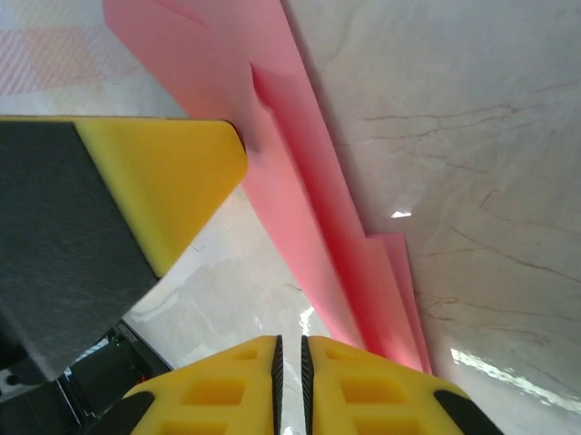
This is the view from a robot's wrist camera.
Judge whether point (50, 418) lies more than 0.6 m away from the camera. Reply YES or NO.
NO
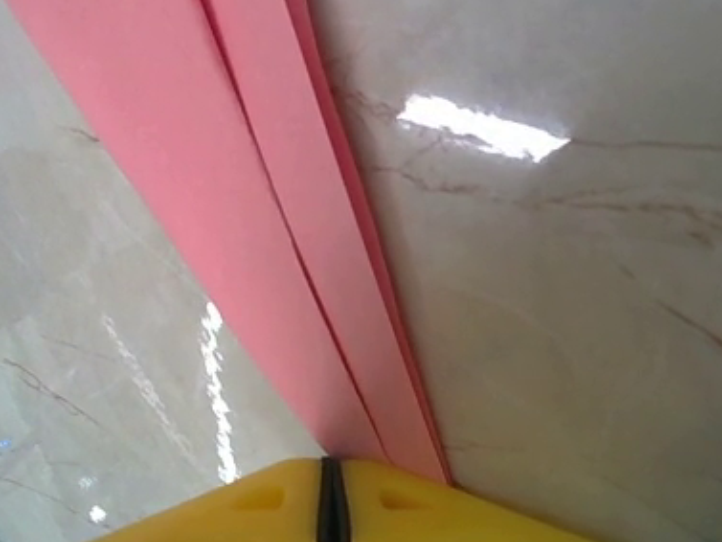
Judge whether point (81, 292) lies more than 0.3 m away from the camera. Reply YES or NO.
NO
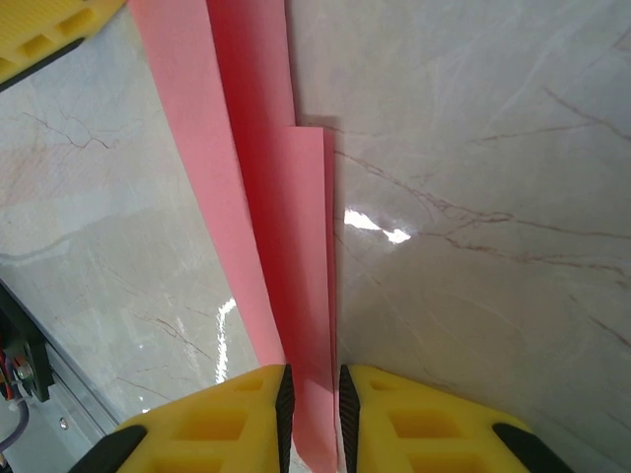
Judge whether point (33, 313) lies more than 0.5 m away from the camera. Reply YES or NO.
NO
